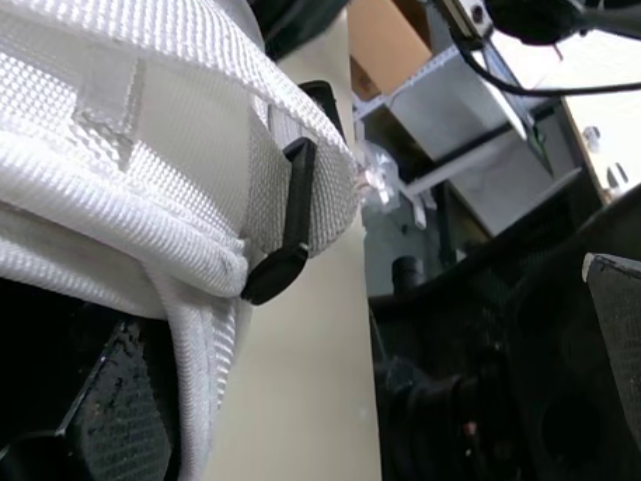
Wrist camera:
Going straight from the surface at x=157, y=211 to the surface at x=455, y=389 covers 31.0 centimeters.
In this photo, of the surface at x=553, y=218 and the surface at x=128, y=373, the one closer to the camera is the surface at x=128, y=373.
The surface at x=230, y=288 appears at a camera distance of 7.0 centimeters.
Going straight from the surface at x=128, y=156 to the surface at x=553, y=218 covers 55.3 centimeters.
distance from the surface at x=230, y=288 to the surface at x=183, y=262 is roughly 0.9 centimeters
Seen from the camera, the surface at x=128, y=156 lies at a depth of 6.3 centimeters.
